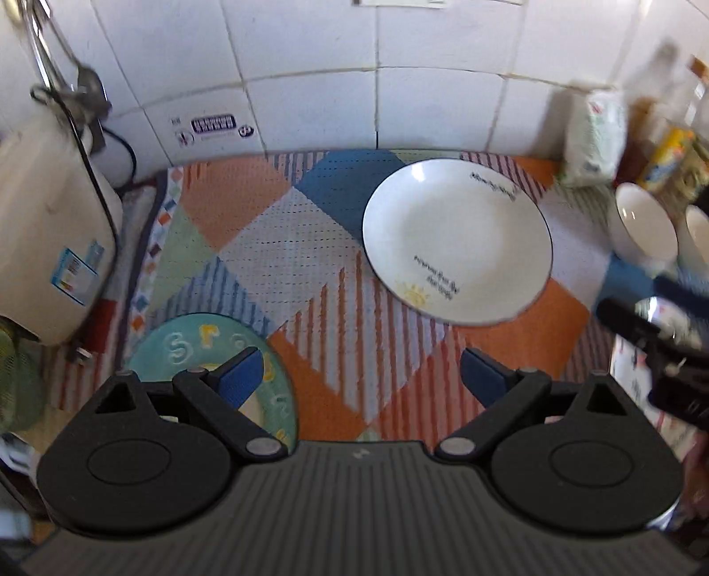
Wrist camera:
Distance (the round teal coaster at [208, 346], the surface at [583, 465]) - 317 mm
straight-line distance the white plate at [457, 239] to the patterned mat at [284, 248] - 187 mm
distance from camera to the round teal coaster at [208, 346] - 297 mm
